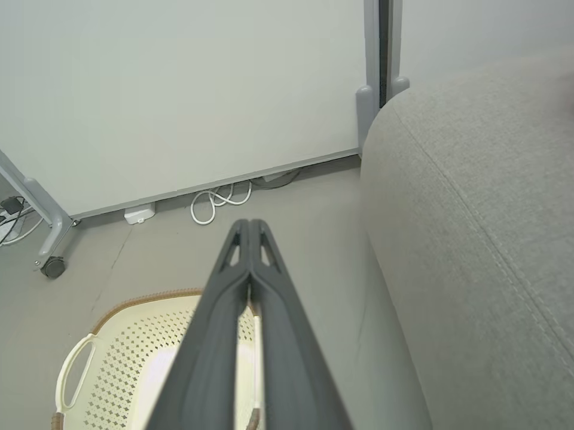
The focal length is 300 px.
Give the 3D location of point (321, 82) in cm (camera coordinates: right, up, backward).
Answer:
(7.7, 30.5, -68.0)

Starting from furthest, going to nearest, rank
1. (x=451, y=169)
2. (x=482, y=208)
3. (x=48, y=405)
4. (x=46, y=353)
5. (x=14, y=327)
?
(x=14, y=327) > (x=46, y=353) > (x=48, y=405) > (x=451, y=169) > (x=482, y=208)

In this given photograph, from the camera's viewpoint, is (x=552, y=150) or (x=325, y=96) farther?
(x=325, y=96)

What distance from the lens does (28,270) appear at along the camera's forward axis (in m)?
0.82

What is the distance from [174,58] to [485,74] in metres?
0.56

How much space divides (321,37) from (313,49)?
1.06 inches

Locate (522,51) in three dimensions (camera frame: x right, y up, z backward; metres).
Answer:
(0.522, 0.364, -0.679)

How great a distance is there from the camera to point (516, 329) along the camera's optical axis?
197mm

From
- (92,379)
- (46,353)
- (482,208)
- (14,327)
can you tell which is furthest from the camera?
(14,327)

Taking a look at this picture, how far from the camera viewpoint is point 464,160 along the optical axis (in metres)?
0.29

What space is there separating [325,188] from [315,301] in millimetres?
350

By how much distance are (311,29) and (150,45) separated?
338 millimetres

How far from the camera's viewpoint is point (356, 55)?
650mm

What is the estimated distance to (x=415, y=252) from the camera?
311mm

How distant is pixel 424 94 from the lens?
0.40m

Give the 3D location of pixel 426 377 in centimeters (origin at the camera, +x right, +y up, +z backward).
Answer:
(14.6, -17.3, -32.3)

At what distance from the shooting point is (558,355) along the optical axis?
0.572 ft

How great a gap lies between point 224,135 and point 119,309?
1.551 ft

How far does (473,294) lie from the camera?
0.754 feet

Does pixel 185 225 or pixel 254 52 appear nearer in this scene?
pixel 254 52

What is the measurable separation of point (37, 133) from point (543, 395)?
0.98 meters

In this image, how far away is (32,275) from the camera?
801mm

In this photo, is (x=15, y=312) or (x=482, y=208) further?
(x=15, y=312)
